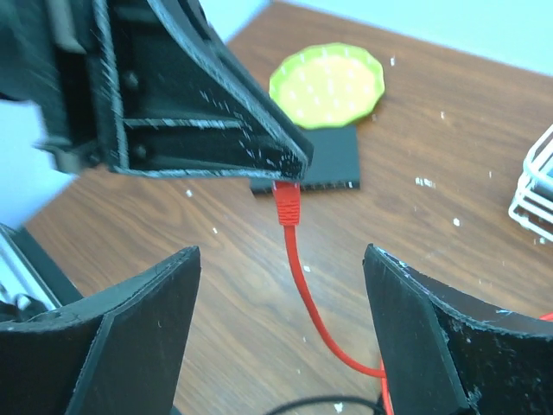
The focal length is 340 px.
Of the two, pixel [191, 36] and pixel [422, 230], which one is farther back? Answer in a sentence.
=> Of pixel [191, 36] and pixel [422, 230], the one farther from the camera is pixel [422, 230].
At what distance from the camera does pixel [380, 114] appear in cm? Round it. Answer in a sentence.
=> Along the camera's viewing axis, pixel [380, 114] is 55 cm out.
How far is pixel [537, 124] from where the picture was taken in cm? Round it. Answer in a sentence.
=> Measured from the camera, pixel [537, 124] is 48 cm away.
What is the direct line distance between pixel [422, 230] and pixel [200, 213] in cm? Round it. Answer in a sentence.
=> As the crow flies, pixel [422, 230] to pixel [200, 213] is 32 cm.
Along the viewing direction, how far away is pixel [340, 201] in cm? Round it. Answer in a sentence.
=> The distance from the camera to pixel [340, 201] is 49 cm.
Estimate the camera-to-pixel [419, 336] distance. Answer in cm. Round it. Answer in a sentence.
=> Seen from the camera, pixel [419, 336] lies at a depth of 9 cm.
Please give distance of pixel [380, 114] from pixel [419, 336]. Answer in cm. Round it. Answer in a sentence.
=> Taking depth into account, pixel [380, 114] and pixel [419, 336] are 51 cm apart.
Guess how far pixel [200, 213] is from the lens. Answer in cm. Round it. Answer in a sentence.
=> Relative to the camera, pixel [200, 213] sits at a depth of 53 cm.
